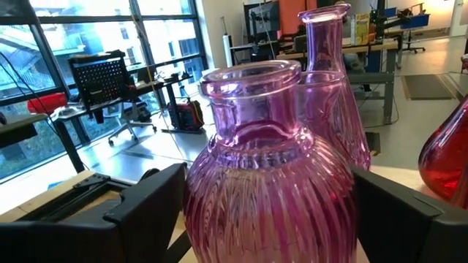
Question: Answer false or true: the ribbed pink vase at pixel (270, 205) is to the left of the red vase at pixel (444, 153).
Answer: true

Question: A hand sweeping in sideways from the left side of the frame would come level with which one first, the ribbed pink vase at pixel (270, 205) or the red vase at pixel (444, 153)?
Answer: the ribbed pink vase

